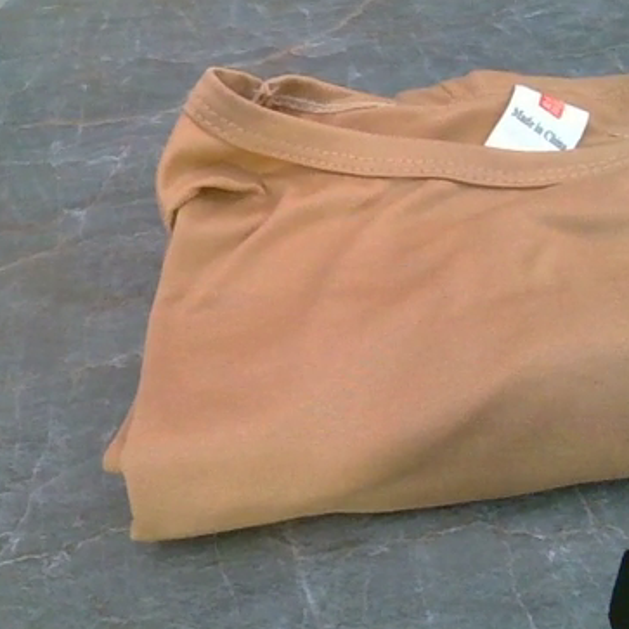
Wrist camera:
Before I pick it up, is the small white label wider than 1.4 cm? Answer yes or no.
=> Yes.
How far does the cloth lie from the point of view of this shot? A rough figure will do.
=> 17 cm.
